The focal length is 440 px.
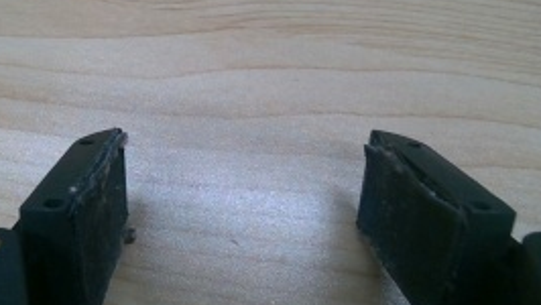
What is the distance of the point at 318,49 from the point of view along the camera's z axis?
137 mm

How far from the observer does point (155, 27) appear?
0.437 feet

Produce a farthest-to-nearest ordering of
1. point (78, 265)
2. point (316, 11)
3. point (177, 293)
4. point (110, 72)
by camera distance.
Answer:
point (316, 11), point (110, 72), point (177, 293), point (78, 265)

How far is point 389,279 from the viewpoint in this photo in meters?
0.11

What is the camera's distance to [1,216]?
0.10m

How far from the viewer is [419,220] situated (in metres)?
0.08

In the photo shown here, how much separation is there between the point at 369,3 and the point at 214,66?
5.7 cm

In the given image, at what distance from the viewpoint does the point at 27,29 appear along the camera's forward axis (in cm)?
12.7

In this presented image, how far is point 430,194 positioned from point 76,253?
2.23 inches

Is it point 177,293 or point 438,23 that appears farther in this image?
point 438,23

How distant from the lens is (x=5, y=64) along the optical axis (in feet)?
0.39

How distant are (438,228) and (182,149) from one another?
0.213ft

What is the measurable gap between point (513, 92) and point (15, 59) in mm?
146

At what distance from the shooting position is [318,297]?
101mm

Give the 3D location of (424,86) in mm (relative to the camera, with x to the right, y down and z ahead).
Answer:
(44, -19, 134)

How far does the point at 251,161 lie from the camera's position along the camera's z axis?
11.5 cm

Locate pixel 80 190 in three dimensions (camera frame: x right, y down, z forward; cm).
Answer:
(-2.9, 0.6, 6.5)

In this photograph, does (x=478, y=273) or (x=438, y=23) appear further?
(x=438, y=23)

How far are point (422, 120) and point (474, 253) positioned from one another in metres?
0.06

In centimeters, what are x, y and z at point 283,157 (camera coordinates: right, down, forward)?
(0.3, 0.1, 11.7)

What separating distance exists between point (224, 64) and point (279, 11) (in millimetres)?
28

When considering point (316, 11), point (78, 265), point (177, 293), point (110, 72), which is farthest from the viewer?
point (316, 11)
